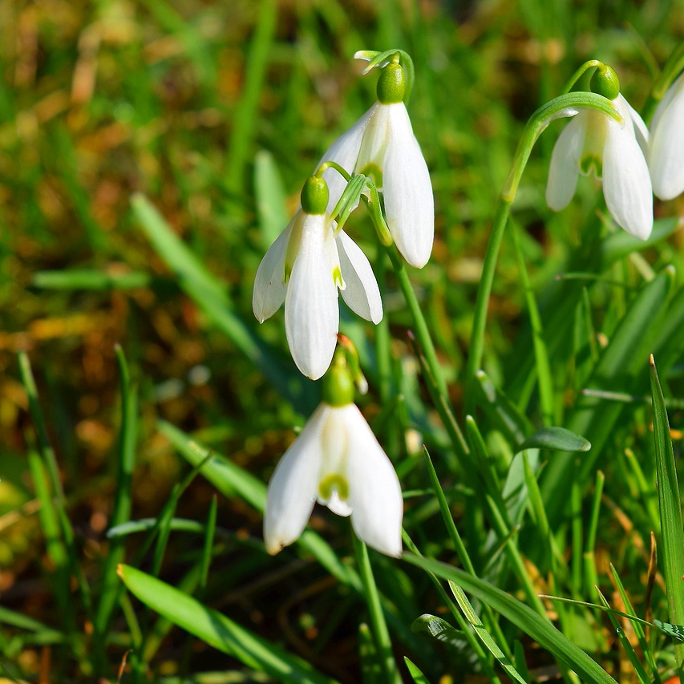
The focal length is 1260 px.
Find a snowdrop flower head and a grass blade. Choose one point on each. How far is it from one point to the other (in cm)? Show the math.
Snowdrop flower head: pixel (390, 165), depth ≈ 18.9 cm
Grass blade: pixel (671, 525), depth ≈ 18.8 cm
Difference in the image plane ≈ 6.8 cm
Depth difference = 18.9 - 18.8 = 0.1 cm
Distance = √(difference in the image plane² + depth difference²) = √(6.8² + 0.1²) = 6.8 cm
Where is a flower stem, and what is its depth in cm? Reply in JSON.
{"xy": [507, 202], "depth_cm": 19.7}
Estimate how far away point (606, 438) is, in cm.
22.6
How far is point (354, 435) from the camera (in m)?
0.17
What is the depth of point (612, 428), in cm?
22.7
